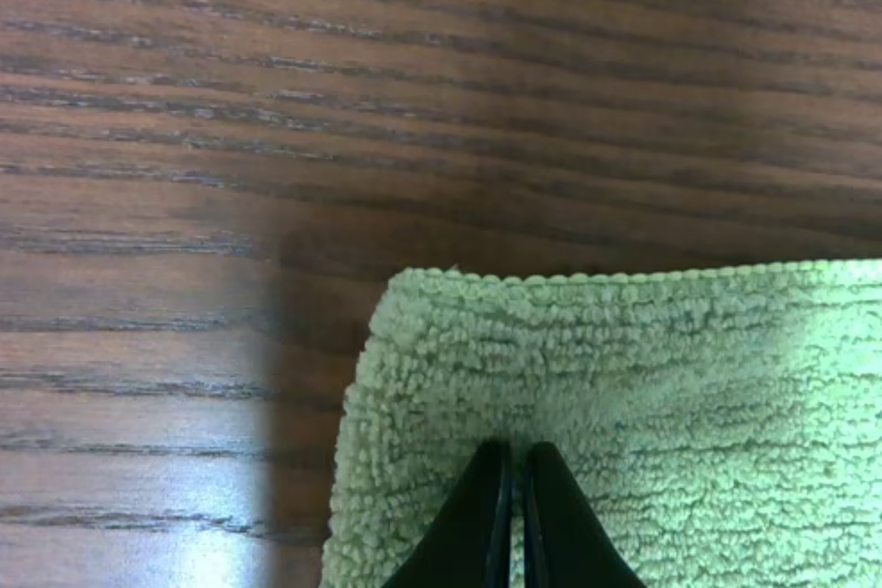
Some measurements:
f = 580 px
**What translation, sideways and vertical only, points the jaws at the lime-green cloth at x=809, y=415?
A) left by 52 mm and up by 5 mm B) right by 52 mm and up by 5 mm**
B

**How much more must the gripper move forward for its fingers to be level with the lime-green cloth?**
8 mm.

